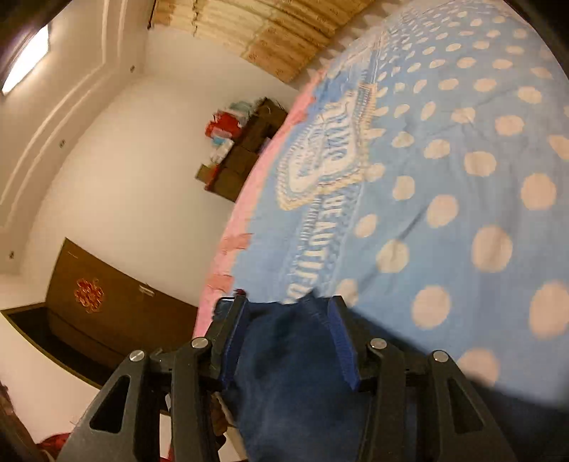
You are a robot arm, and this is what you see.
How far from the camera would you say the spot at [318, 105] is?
Roughly 58.2 cm.

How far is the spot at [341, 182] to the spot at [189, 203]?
Roughly 222.9 cm.

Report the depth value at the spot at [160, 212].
Roughly 202.4 cm.

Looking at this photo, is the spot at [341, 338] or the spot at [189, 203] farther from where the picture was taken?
The spot at [189, 203].

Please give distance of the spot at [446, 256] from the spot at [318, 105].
Roughly 64.8 cm.

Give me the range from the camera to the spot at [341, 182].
Roughly 29.2 cm.

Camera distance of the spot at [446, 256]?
Roughly 11.5 cm.

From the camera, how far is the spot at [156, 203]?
Roughly 200.6 cm.

